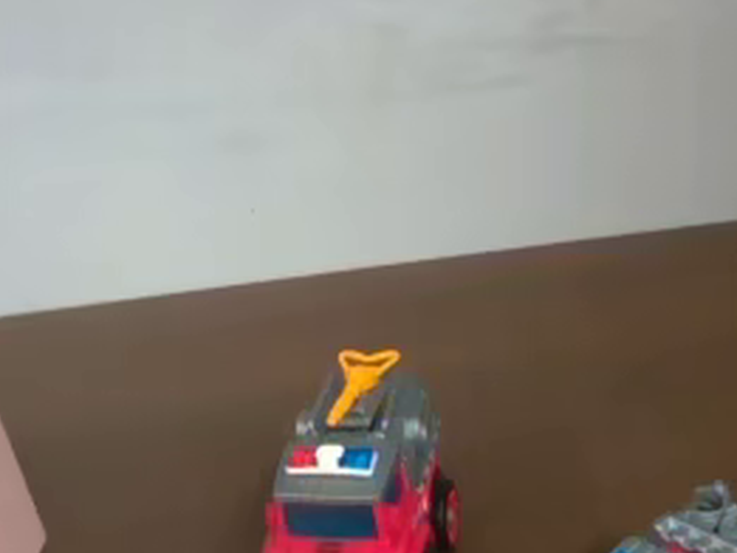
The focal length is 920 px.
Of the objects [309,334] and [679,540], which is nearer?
[679,540]

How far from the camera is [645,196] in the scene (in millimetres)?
629

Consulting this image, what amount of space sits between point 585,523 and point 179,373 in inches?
10.37

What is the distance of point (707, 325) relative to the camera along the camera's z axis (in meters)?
0.50

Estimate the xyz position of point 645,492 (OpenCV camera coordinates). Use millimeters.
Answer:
(116, 91, 376)

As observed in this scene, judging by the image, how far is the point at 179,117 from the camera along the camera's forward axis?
60.2 centimetres

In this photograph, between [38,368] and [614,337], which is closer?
[614,337]

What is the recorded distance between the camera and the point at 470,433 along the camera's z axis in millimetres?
434

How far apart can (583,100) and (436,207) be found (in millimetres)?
118

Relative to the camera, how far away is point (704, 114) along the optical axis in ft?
1.99

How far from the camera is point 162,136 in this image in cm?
60.7

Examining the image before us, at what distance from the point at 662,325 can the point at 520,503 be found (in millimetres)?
173

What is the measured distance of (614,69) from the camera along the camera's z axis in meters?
0.59

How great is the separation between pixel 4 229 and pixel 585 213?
0.40 meters

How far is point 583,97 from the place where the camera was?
0.60 m

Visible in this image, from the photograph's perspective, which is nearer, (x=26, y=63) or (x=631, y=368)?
(x=631, y=368)

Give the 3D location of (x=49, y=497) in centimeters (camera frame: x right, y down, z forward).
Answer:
(-15.2, 10.6, 43.3)

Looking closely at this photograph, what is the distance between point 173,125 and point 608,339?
1.008 feet

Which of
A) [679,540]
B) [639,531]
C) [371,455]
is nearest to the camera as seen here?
[679,540]

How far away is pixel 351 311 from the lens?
57.7cm

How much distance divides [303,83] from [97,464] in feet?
0.90

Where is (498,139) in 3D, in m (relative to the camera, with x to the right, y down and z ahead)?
(0.086, -0.089, 0.613)

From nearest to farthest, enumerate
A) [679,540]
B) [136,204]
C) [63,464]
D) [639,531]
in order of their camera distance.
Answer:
[679,540]
[639,531]
[63,464]
[136,204]
